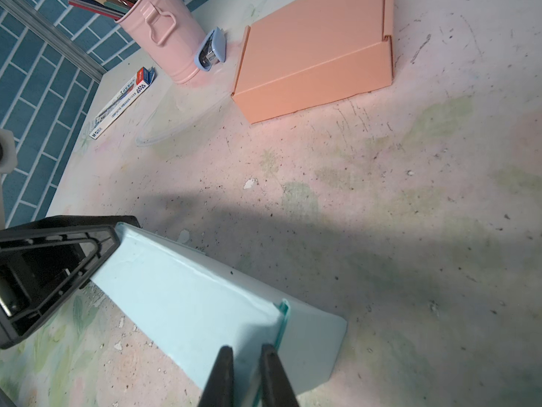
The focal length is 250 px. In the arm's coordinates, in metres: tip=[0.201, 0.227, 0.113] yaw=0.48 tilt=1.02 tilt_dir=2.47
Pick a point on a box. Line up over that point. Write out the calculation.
Box: at (190, 291)
Where the gripper would land: (246, 358)
Offset right in the image ≈ -0.033 m
Offset up in the image ≈ 0.027 m
Image right, in the arm's axes = (cos(yaw), sin(yaw)) = (cos(0.48), sin(0.48)) = (0.887, 0.462)
Image up, in the arm's axes = (-sin(yaw), cos(yaw)) = (-0.462, 0.887)
Move = offset right × image right + offset up × image up = -0.033 × (0.887, 0.462) + 0.027 × (-0.462, 0.887) = (-0.042, 0.009) m
New position = tip + move = (0.201, 0.227) + (-0.042, 0.009) = (0.159, 0.236) m
Length of the move = √((-0.042)² + 0.009²) = 0.043 m
Already lined up (within 0.02 m)? 0.043 ≥ 0.02, so no
